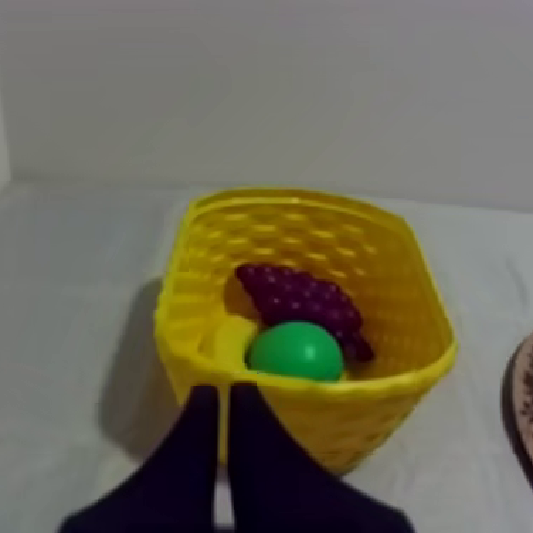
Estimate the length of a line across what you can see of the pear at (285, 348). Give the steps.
Real span ≈ 6.8 cm
Opposite edges: (251, 344), (343, 355)
Span in pixels = √((343 − 251)² + (355 − 344)²) = 93 px
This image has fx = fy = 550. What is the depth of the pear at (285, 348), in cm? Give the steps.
Distance from the camera = focal length × real span ÷ span in pixels = 550 × 6.8 ÷ 93 = 40.2 cm
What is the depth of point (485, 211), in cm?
65.9
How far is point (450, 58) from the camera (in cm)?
58.7
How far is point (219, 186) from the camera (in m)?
0.710
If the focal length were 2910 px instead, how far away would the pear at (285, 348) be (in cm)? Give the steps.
Distance from the camera = focal length × real span ÷ span in pixels = 2910 × 6.8 ÷ 93 = 212.8 cm
